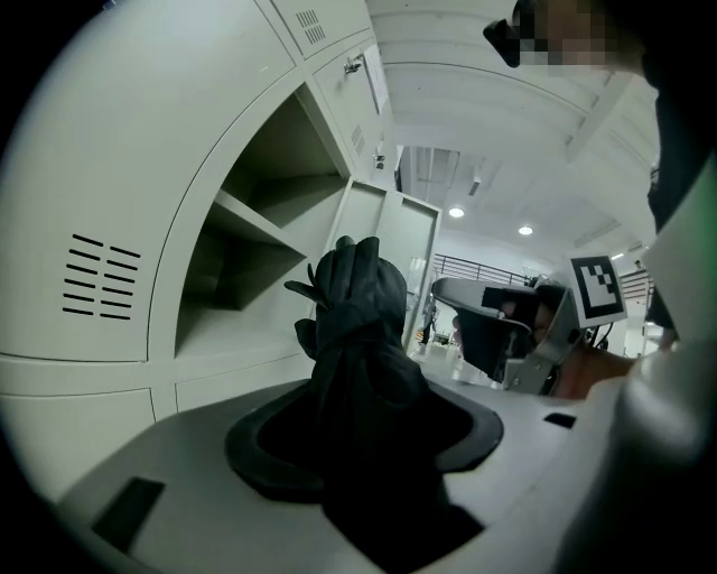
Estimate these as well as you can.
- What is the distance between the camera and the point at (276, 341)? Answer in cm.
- The camera is 32.2 centimetres from the point at (276, 341).
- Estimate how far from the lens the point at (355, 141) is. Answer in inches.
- 13.7 inches, roughly.
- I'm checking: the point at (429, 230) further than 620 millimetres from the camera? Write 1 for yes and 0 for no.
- 0
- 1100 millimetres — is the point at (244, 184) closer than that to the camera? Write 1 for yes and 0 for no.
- 1
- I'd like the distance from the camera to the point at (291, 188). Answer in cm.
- Its depth is about 43.6 centimetres.
